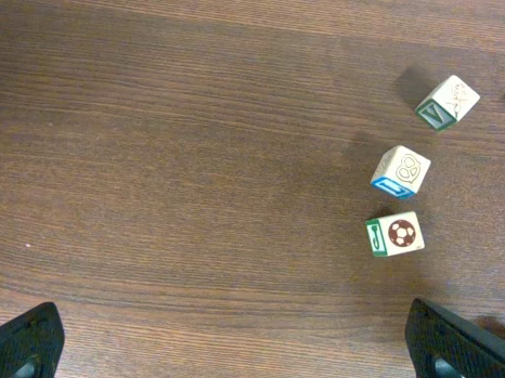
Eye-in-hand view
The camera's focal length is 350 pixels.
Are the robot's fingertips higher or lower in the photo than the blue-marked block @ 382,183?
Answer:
lower
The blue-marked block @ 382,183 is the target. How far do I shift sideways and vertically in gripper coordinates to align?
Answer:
right by 123 mm; down by 49 mm
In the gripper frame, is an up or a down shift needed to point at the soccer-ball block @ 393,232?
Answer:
down
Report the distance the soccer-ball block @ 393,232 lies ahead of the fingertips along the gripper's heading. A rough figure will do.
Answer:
163 mm
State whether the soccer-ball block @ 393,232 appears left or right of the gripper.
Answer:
right
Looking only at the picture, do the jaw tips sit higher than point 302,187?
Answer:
no
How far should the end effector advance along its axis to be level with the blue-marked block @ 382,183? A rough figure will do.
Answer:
202 mm
